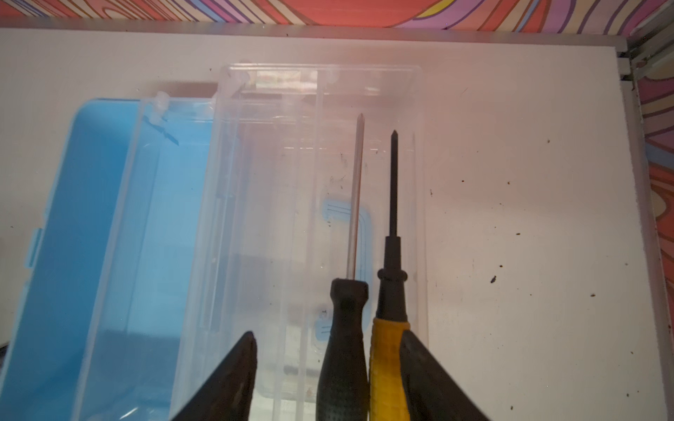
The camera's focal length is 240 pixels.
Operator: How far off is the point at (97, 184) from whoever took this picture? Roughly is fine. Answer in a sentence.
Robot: The point at (97, 184) sits 10 inches from the camera.
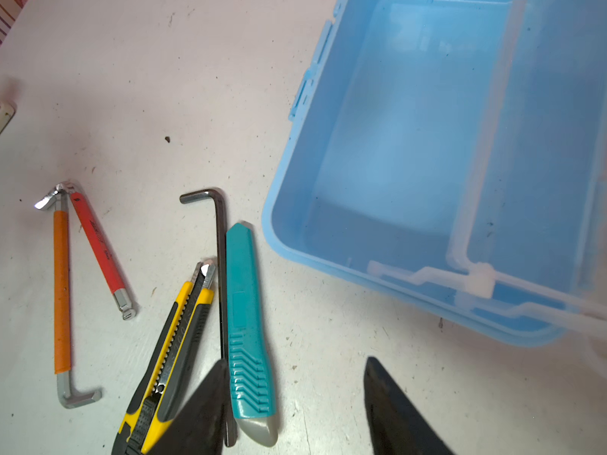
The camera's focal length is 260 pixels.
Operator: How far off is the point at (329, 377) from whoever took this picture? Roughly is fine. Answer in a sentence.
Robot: The point at (329, 377) sits 8 inches from the camera.
